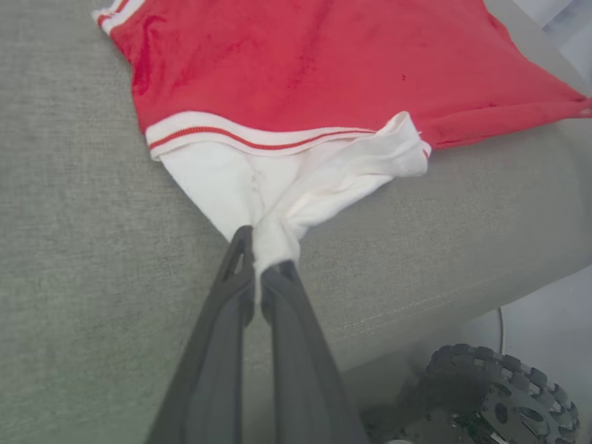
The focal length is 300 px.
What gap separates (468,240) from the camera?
0.784 feet

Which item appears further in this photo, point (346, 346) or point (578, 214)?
point (578, 214)

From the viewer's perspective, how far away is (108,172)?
0.465 feet

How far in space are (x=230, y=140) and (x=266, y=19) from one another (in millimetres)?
112

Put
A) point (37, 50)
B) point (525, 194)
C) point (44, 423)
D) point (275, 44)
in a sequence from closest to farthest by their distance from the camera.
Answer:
point (44, 423) → point (37, 50) → point (275, 44) → point (525, 194)

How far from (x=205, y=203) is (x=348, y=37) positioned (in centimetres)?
19.5

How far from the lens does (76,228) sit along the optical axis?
0.131 m

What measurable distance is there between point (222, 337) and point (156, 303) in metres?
0.091

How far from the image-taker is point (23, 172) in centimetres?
12.6

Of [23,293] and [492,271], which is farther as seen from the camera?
[492,271]

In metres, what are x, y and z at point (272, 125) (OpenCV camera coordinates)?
(-0.015, -0.060, 0.184)

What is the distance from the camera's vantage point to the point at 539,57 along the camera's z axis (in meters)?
0.415

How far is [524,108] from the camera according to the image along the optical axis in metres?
0.290

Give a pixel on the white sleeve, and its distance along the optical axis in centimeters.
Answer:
[271, 185], 16.3 centimeters

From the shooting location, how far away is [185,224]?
153 millimetres

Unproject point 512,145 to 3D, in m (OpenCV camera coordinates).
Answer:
(0.209, -0.074, 0.299)

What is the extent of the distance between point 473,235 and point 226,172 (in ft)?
0.649

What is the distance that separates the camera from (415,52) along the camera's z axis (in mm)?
279
